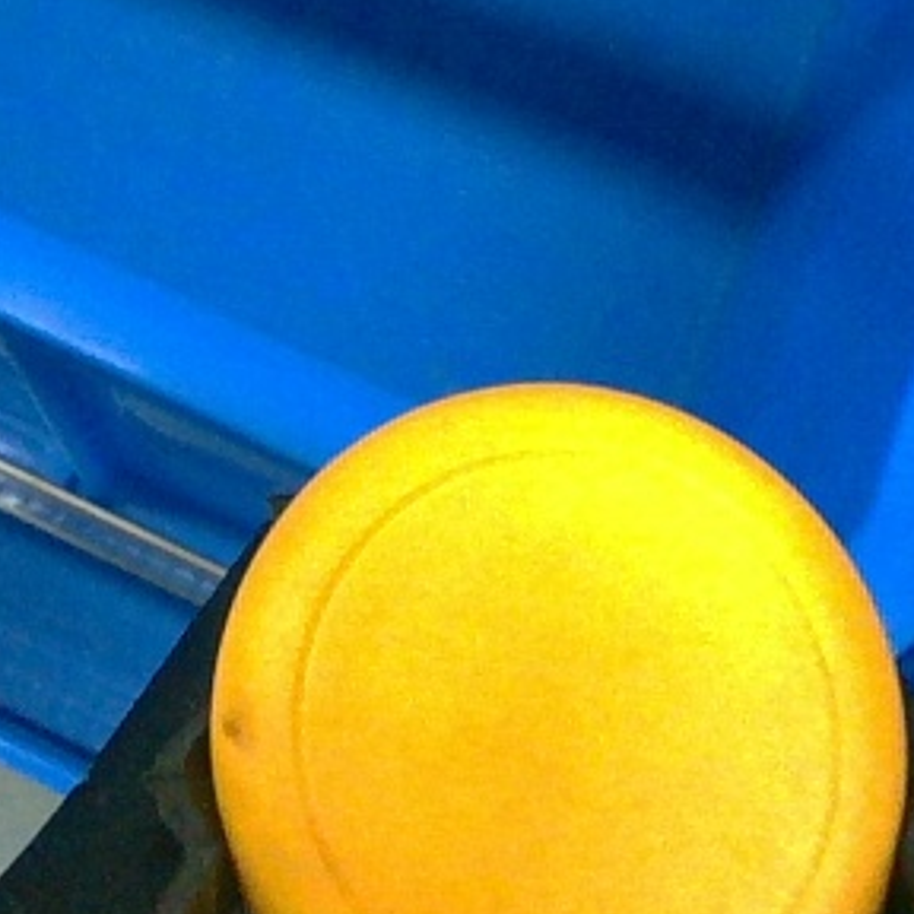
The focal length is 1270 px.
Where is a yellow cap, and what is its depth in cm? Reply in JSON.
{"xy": [563, 709], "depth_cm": 6.5}
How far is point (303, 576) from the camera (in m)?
0.069
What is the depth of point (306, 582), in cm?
6.9
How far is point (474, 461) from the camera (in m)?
0.070
